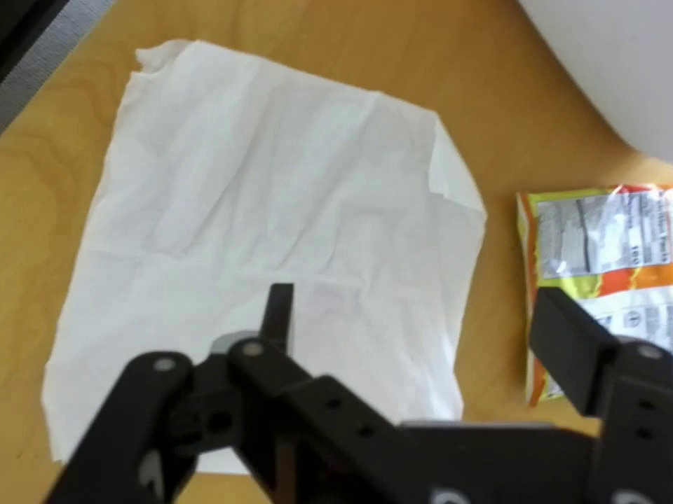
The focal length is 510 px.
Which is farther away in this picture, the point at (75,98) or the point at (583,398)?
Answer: the point at (75,98)
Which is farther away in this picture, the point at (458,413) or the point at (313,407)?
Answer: the point at (458,413)
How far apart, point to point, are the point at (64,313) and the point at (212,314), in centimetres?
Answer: 6.6 centimetres
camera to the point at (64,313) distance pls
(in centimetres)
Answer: 23.0 centimetres
